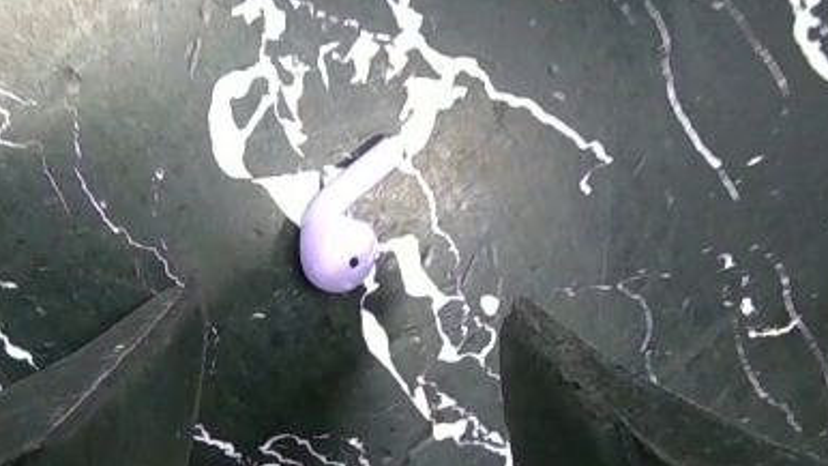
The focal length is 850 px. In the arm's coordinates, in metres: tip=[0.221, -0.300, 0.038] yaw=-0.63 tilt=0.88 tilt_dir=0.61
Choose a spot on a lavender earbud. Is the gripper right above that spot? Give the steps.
Lavender earbud: at (337, 243)
Spot straight below the gripper: (309, 294)
Gap right in the picture ≈ 0.003 m
Gap up in the picture ≈ 0.011 m
Picture right, in the arm's axes = (cos(yaw), sin(yaw)) = (cos(-0.63), sin(-0.63)) = (0.808, -0.589)
Picture up, in the arm's axes = (-sin(yaw), cos(yaw)) = (0.589, 0.808)
Move = gap right × picture right + gap up × picture up = 0.003 × (0.808, -0.589) + 0.011 × (0.589, 0.808) = (0.009, 0.007) m
New position = tip + move = (0.221, -0.300) + (0.009, 0.007) = (0.230, -0.293) m
Distance to move = √(0.009² + 0.007²) = 0.011 m
Lined up (within 0.02 m)? 0.011 < 0.02, so yes
